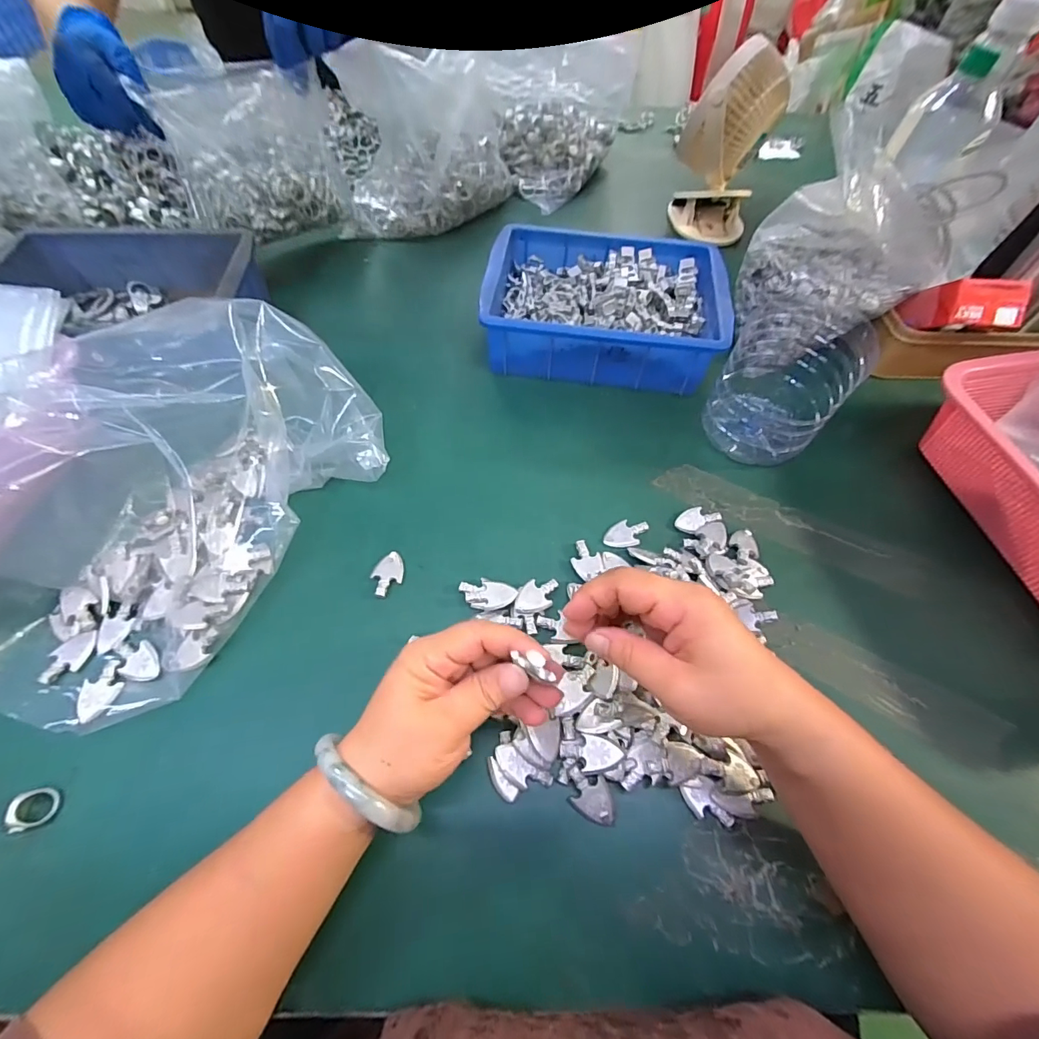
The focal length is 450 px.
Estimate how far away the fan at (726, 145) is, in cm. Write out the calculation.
Edges: (763, 35), (691, 240)
True size ≈ 27.9 cm
Size in pixels = √((763 − 691)² + (240 − 35)²) = 217 px
Distance = focal length × true size / size in pixels = 450 × 27.9 / 217 = 57.9 cm
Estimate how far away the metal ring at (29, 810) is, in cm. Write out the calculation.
Edges: (2, 819), (62, 802)
True size ≈ 3.8 cm
Size in pixels = √((62 − 2)² + (819 − 802)²) = 62 px
Distance = focal length × true size / size in pixels = 450 × 3.8 / 62 = 27.6 cm
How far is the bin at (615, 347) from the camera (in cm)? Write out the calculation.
Edges: (478, 299), (734, 327)
True size ≈ 27.9 cm
Size in pixels = √((734 − 478)² + (327 − 299)²) = 258 px
Distance = focal length × true size / size in pixels = 450 × 27.9 / 258 = 48.7 cm
